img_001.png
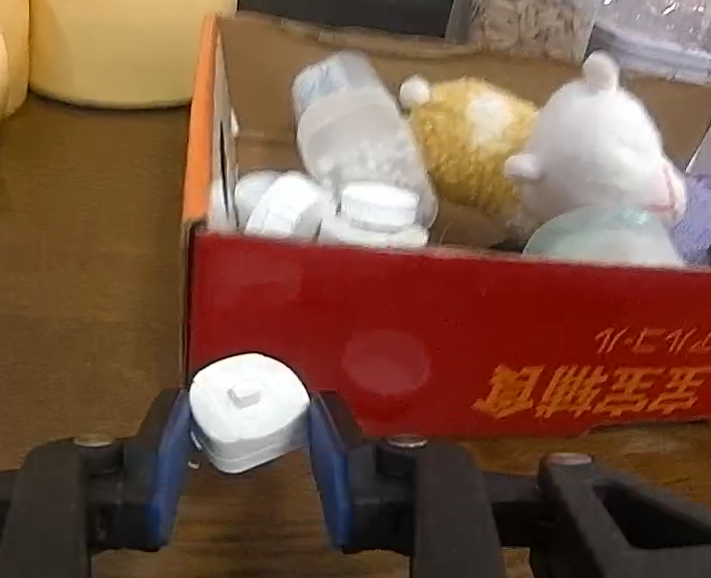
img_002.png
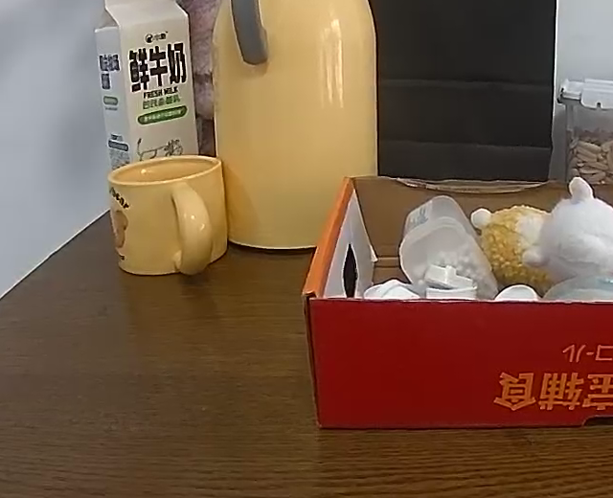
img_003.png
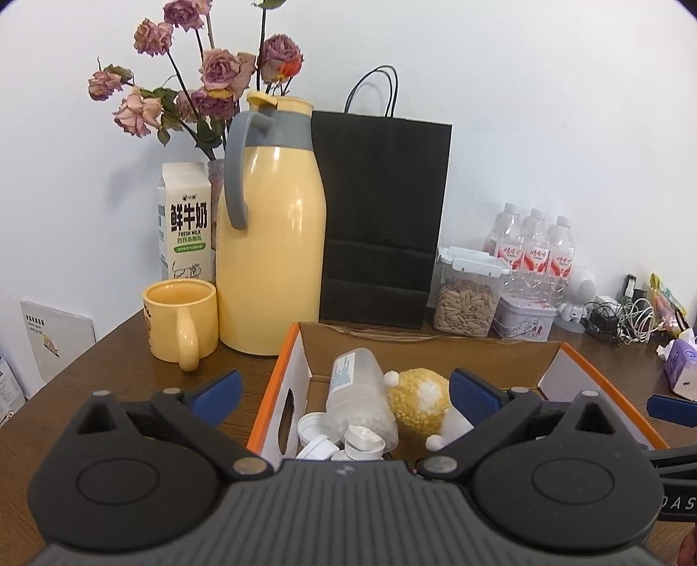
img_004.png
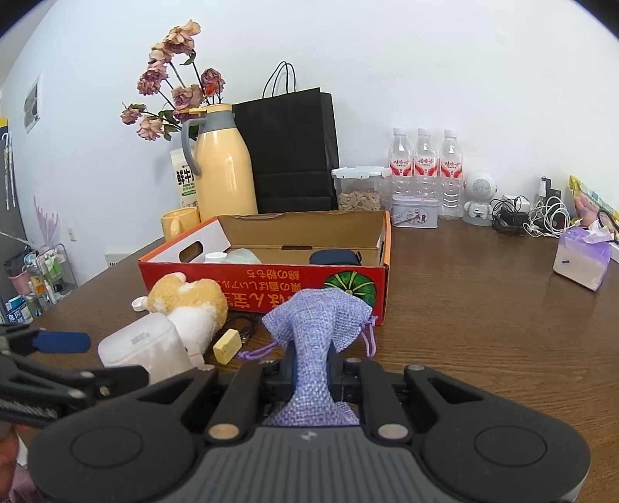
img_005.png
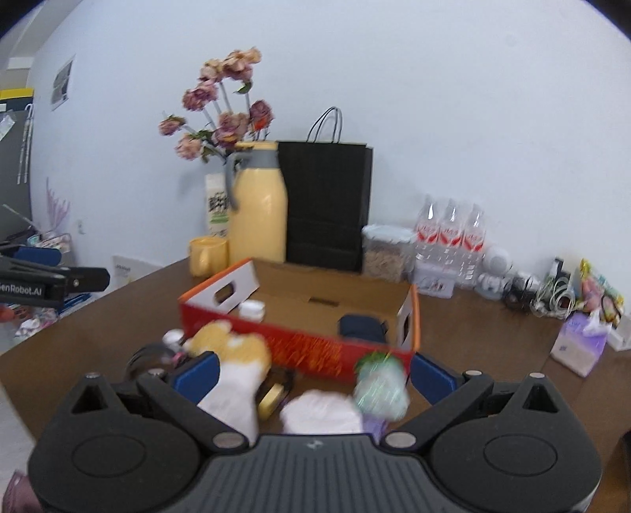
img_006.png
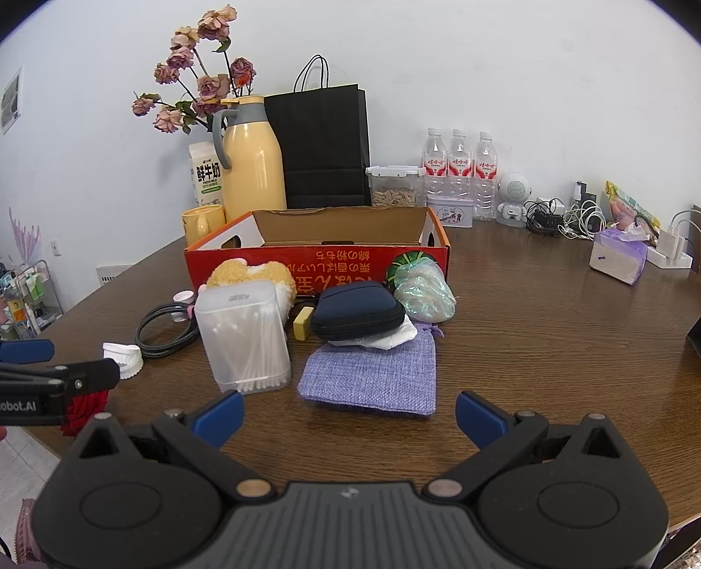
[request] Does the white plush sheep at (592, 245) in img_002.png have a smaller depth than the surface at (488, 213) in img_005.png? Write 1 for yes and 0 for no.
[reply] 1
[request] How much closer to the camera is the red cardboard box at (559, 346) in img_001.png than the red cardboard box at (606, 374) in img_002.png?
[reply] 3.8 inches.
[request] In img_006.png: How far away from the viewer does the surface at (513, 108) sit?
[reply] 24.5 inches.
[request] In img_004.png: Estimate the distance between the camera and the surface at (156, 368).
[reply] 7.0 inches.
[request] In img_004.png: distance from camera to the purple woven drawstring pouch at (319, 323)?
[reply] 5.1 inches.
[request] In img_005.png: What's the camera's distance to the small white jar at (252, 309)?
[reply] 18.7 inches.
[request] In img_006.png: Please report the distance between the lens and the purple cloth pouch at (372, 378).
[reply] 9.2 inches.
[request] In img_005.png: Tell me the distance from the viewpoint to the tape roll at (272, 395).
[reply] 12.1 inches.
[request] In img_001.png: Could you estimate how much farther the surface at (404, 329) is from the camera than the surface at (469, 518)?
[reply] 4.5 inches.
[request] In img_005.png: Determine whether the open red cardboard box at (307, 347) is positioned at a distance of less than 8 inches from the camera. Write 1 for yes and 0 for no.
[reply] 0
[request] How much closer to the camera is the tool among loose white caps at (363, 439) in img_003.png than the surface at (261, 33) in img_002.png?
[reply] 12.0 inches.
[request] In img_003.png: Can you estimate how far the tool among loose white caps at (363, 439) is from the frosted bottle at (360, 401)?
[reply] 1.3 inches.
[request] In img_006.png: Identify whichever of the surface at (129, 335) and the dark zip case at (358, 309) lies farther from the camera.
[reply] The surface at (129, 335).
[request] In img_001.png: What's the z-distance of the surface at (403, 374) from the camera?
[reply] 8.3 inches.
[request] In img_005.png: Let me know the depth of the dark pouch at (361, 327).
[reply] 17.4 inches.
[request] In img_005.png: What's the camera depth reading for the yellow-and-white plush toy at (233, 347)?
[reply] 12.9 inches.
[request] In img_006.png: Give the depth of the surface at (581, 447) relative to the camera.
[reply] 2.5 inches.
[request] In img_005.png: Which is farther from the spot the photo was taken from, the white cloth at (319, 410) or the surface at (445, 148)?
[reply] The surface at (445, 148).
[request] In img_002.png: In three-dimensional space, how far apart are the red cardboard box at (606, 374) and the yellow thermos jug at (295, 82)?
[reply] 13.5 inches.
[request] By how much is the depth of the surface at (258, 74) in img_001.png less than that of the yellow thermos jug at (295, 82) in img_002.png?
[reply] 7.1 inches.
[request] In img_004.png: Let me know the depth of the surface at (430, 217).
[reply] 23.1 inches.
